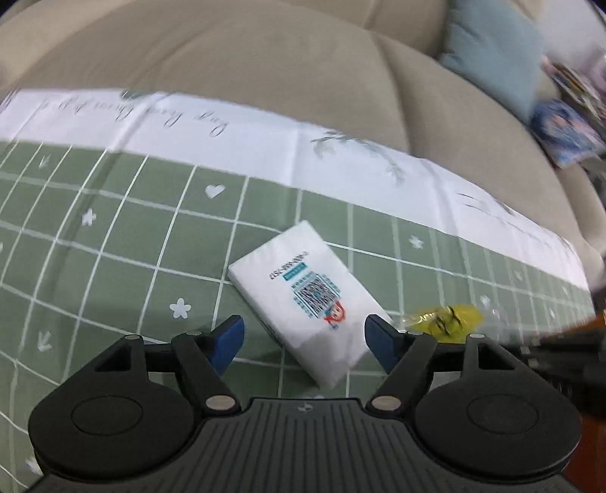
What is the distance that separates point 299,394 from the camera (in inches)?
6.41

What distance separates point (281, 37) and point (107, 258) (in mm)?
449

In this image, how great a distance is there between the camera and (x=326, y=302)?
7.07 inches

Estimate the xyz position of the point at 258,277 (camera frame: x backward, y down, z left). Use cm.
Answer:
(-17.4, 1.5, 2.9)

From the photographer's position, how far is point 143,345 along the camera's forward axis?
8.2 centimetres

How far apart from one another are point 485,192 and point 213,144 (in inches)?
15.28

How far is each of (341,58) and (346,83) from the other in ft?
0.31

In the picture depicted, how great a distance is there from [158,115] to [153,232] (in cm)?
14.0

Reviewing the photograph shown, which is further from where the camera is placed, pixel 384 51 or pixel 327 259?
pixel 384 51

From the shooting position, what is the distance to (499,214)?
1.125 feet

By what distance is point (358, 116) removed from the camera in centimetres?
34.3

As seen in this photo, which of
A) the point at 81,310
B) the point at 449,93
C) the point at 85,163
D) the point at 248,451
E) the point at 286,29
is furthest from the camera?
the point at 449,93

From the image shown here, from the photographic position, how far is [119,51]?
278 mm

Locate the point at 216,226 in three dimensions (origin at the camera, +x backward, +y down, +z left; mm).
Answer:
(-199, -20, 64)

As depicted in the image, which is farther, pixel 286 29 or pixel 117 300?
pixel 286 29

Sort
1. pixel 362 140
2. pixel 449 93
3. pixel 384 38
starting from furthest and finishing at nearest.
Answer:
pixel 384 38 → pixel 449 93 → pixel 362 140

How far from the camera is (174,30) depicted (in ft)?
1.08

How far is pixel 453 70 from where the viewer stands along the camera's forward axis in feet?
2.01

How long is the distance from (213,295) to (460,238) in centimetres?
26.0

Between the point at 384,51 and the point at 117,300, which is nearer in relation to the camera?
the point at 117,300

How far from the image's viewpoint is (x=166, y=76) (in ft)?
0.89

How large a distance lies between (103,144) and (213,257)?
0.16 meters

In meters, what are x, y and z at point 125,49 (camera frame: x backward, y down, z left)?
(-0.283, -0.313, 0.277)
